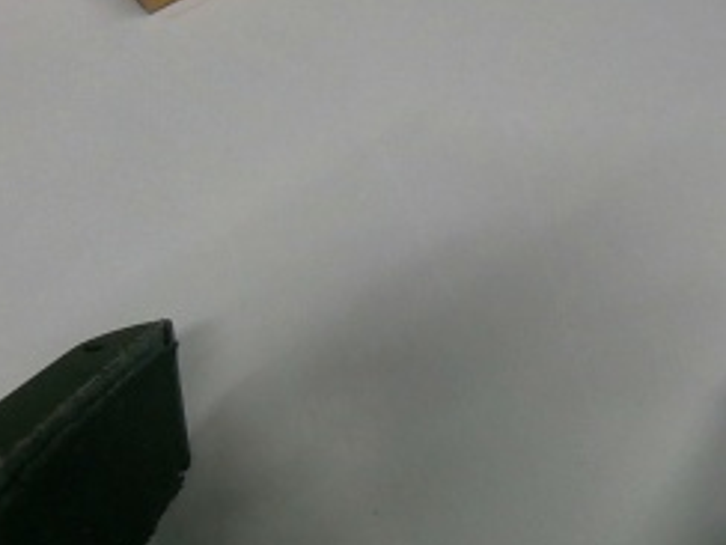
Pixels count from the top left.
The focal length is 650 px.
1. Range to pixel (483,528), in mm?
97 mm
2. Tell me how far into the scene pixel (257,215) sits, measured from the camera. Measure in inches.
5.0 in
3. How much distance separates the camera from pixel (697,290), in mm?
110 mm
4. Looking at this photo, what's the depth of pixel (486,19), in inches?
5.7 in
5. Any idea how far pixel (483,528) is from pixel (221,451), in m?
0.043 m
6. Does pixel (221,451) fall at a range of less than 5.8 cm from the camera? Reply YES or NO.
NO
